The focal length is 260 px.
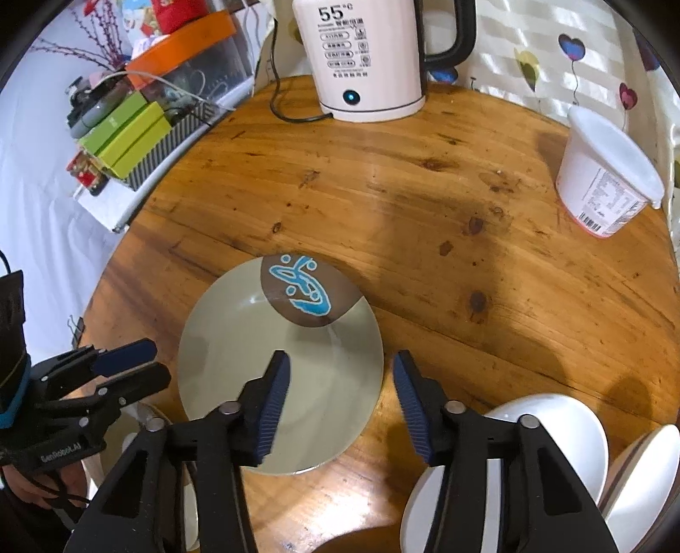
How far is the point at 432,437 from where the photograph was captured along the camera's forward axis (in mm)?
67

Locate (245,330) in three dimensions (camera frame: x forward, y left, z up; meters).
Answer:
(0.178, 0.068, -0.030)

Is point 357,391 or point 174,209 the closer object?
point 357,391

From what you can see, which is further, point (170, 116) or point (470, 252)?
point (170, 116)

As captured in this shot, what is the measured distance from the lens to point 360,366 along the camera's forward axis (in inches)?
5.74

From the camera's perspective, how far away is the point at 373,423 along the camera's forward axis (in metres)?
0.146

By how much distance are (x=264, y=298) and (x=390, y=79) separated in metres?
0.260

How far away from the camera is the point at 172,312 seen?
8.30 inches

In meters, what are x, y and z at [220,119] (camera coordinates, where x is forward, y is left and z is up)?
(0.416, 0.245, 0.349)

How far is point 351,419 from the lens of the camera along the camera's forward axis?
5.28 inches

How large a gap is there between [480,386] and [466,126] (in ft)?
0.915

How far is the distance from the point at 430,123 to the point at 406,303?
22.5 cm

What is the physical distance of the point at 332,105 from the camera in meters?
0.264

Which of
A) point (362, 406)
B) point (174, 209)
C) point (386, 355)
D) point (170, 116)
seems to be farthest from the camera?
point (170, 116)

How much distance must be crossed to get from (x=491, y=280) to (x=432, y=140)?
0.554 ft

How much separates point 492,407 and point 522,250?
122 mm

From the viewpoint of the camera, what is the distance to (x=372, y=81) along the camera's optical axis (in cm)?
21.5

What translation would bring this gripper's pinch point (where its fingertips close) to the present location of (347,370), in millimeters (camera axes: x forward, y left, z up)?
(20, -3, -11)

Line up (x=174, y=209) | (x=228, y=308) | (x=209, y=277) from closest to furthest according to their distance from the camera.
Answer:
(x=228, y=308), (x=209, y=277), (x=174, y=209)

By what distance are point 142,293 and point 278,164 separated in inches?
8.27

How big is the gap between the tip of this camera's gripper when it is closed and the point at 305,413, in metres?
0.049

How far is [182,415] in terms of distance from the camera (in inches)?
6.69

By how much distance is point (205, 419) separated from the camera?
0.223 ft

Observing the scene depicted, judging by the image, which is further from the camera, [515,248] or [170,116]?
[170,116]

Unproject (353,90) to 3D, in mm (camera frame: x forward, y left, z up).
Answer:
(230, -15, 221)

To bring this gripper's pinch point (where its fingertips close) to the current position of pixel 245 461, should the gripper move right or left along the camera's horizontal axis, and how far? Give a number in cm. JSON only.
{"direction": "left", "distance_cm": 2.9}

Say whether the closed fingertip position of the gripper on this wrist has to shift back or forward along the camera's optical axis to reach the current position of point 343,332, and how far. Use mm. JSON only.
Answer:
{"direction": "forward", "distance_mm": 29}
